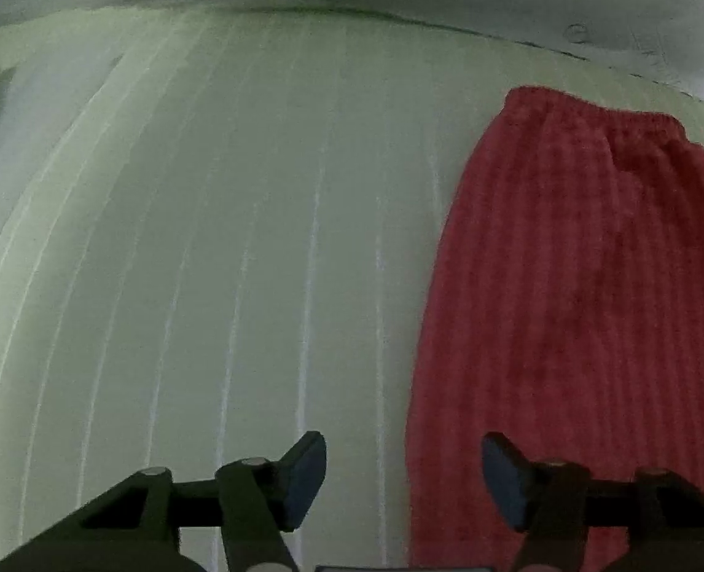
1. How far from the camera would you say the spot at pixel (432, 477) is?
19.7 centimetres
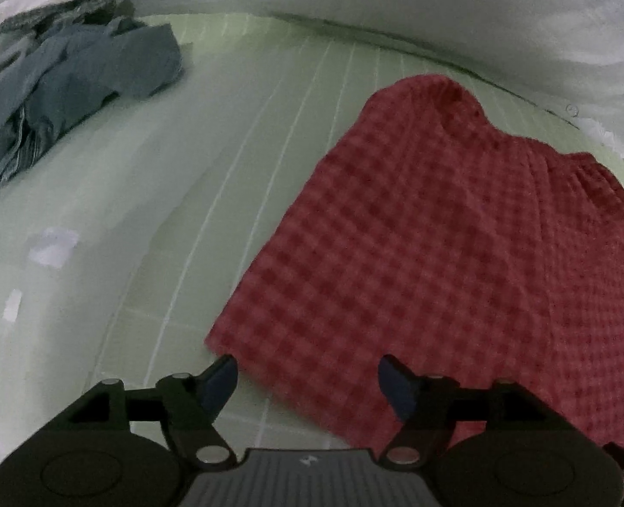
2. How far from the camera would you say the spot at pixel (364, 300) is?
19.5 centimetres
